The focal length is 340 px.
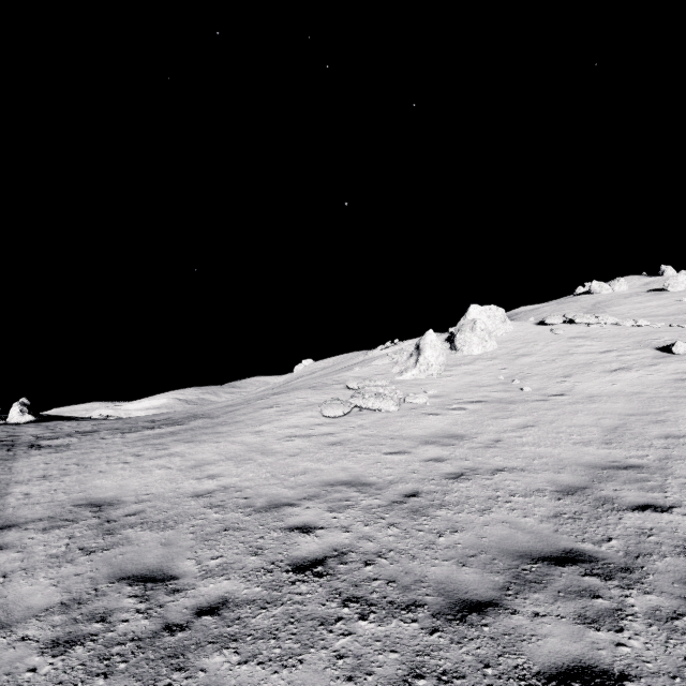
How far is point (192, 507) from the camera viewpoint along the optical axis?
734cm

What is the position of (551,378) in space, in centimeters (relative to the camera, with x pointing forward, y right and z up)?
(1524, 926, -160)

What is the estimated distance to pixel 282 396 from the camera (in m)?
19.2

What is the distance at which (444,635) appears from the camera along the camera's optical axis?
11.7ft

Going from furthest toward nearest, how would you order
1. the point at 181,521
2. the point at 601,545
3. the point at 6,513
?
the point at 6,513 > the point at 181,521 > the point at 601,545

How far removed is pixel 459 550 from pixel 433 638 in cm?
177

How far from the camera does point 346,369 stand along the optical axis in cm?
2455

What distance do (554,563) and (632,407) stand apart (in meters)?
9.01

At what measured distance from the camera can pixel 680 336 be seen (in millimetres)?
17547

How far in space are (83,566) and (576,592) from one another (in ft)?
23.0

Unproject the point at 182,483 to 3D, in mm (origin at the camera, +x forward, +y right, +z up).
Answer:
(8812, -4117, -3621)

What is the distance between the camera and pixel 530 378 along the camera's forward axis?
1580 centimetres

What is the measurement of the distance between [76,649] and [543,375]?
679 inches

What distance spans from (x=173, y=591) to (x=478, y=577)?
407 centimetres

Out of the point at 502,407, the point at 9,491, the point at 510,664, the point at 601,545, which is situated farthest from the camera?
the point at 502,407

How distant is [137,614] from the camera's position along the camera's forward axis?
4.26 m

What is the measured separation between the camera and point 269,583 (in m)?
4.66

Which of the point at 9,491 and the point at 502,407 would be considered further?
the point at 502,407

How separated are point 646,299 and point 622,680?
5437cm

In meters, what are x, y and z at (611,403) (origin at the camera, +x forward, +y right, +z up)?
(11.56, 9.05, -2.04)

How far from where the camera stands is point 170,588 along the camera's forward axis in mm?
4688

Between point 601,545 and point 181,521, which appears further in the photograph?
point 181,521
